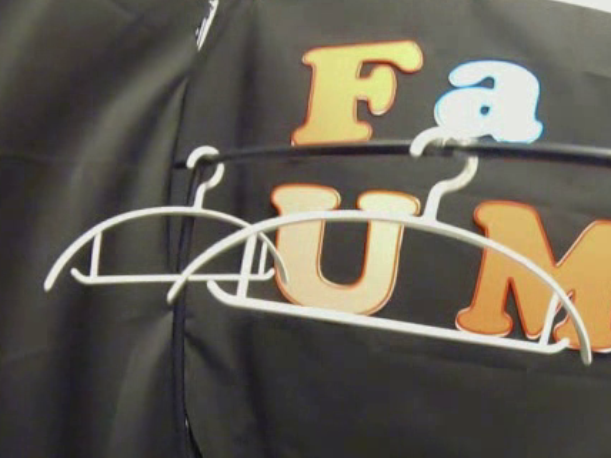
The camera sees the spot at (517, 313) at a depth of 81.5 cm.
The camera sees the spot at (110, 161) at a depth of 91.0 cm.
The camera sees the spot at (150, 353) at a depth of 99.0 cm.
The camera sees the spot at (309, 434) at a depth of 98.8 cm.
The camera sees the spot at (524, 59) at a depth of 86.4 cm.
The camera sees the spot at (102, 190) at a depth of 88.9 cm.
